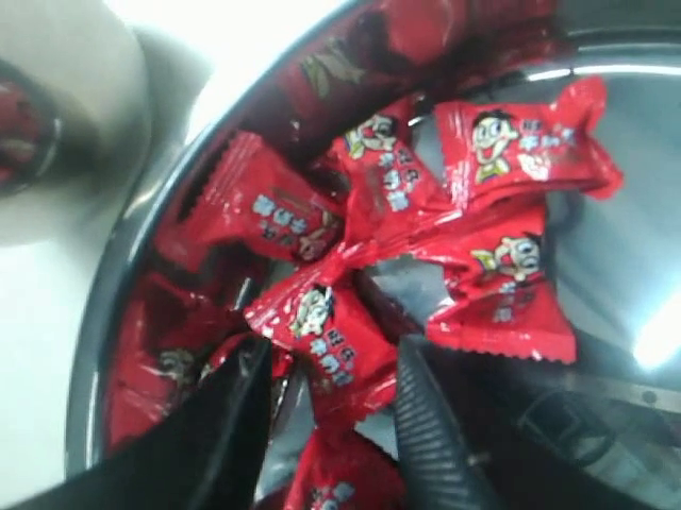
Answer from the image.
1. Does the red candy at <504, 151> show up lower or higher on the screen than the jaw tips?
higher
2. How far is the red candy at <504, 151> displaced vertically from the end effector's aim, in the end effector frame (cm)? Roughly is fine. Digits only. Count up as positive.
5
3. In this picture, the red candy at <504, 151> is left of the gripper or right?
right
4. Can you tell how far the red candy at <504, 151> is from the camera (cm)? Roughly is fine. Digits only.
11
